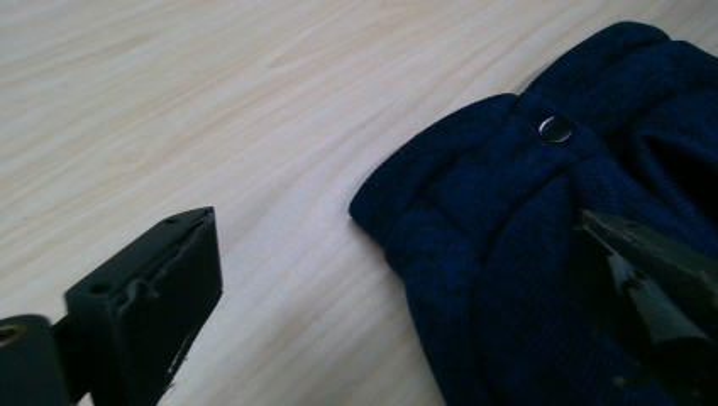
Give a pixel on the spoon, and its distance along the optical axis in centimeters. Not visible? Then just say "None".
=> None
